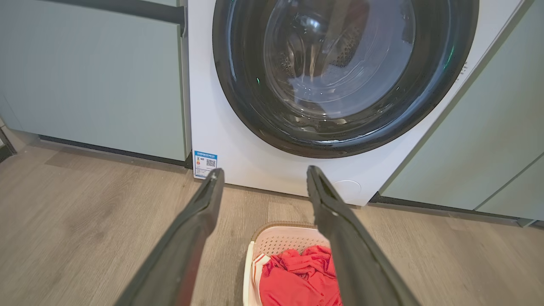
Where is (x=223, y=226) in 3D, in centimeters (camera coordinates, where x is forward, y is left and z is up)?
(60.5, 13.8, -23.2)

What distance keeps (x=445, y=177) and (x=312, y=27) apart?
2.095 feet

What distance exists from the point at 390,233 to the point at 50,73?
1.093 metres

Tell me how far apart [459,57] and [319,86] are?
0.876 ft

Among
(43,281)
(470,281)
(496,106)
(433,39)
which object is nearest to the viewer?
(433,39)

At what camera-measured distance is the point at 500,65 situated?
0.428 m

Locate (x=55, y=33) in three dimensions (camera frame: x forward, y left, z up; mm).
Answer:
(422, 467, 246)

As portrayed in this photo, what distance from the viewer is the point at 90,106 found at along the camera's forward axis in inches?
21.22

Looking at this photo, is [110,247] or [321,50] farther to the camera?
[110,247]

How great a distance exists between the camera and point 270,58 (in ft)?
1.462

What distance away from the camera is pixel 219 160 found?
24.63 inches

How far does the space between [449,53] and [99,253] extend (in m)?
0.876

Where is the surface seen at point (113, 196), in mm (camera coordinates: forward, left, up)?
(609, 469, -151)

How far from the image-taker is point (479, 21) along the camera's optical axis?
36.8cm

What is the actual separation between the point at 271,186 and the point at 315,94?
0.336 m

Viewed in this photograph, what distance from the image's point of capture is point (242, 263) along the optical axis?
536 millimetres

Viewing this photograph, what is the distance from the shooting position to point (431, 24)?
1.179ft

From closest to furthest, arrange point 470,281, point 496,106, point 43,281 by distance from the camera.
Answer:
1. point 43,281
2. point 496,106
3. point 470,281

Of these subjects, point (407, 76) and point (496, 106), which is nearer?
point (407, 76)

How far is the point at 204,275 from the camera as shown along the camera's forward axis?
0.498 meters

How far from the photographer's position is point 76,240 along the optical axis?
49.7 cm

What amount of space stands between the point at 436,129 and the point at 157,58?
2.320 ft

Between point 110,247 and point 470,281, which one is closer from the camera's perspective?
point 110,247
